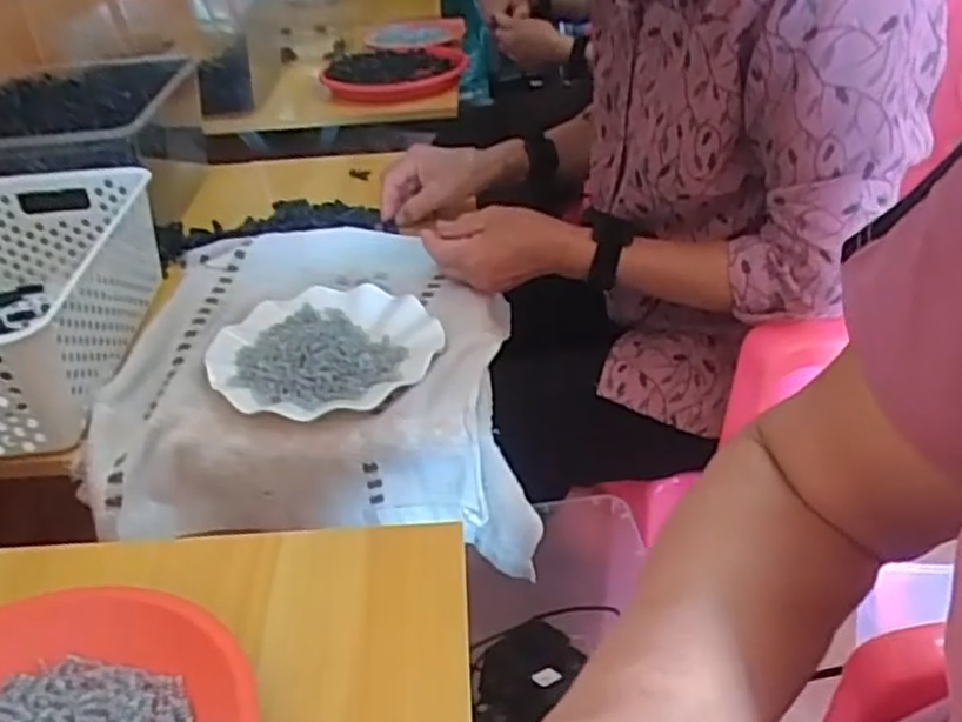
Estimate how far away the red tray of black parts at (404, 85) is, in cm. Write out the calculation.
Edge pixels: (327, 89), (467, 61)
True size ≈ 24.8 cm
Apparent size = √((467 - 327)² + (89 - 61)²) = 143 px
Focal length ≈ 850 px
Distance from the camera = focal length × true size / apparent size = 850 × 24.8 / 143 = 147.4 cm
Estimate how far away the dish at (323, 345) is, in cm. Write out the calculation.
Edge pixels: (206, 376), (445, 333)
True size ≈ 20.1 cm
Apparent size = √((445 - 206)² + (376 - 333)²) = 243 px
Distance from the camera = focal length × true size / apparent size = 850 × 20.1 / 243 = 70.3 cm
